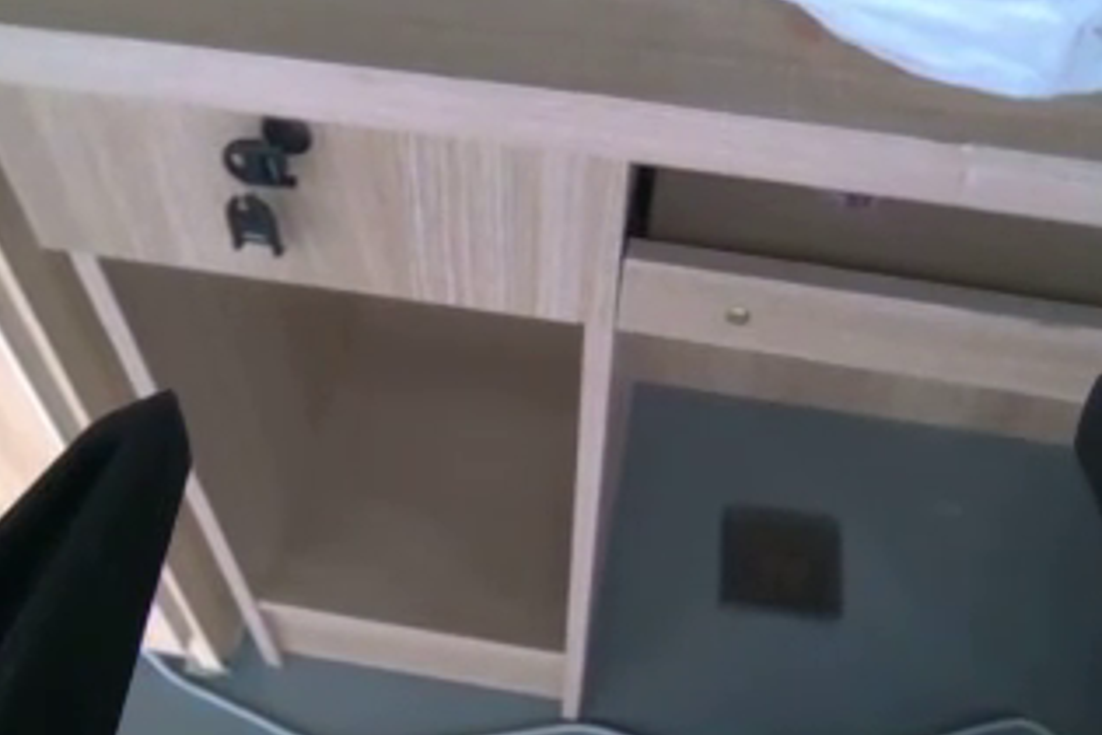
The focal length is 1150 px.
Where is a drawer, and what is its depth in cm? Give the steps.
Pixel: (470, 225)
Opposite edges: (5, 165), (616, 244)
Size in the image = sqrt((616 - 5)^2 + (244 - 165)^2) = 616 px
Real size: about 26.6 cm
Depth = focal length * real size / size in the image = 1150 * 26.6 / 616 = 49.7 cm
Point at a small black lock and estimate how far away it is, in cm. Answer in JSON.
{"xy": [253, 225], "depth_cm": 46.8}
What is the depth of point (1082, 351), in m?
0.479
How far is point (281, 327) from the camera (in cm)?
82.5
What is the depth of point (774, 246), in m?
0.479
